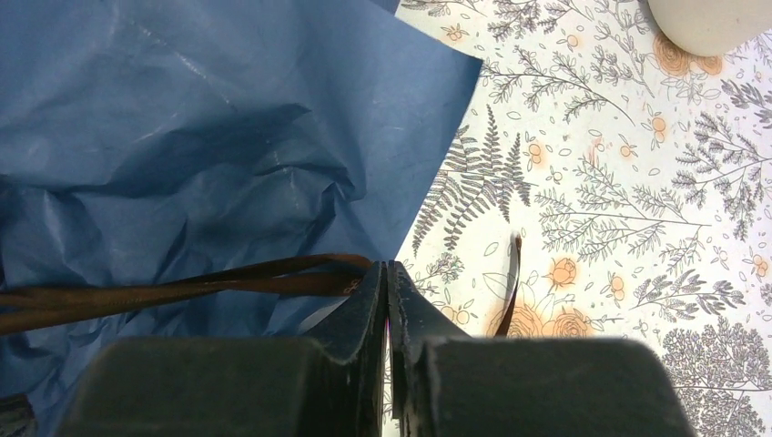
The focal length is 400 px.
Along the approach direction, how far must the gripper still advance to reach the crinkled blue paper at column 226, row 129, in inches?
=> Approx. 1.0 inches.
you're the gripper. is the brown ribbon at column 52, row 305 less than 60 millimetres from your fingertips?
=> No.
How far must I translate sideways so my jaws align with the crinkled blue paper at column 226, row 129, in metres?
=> Close to 0.053 metres to the left.
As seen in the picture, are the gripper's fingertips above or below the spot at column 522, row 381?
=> In the picture, the gripper's fingertips are above the spot at column 522, row 381.
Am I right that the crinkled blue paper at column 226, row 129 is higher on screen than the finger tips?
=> Yes.
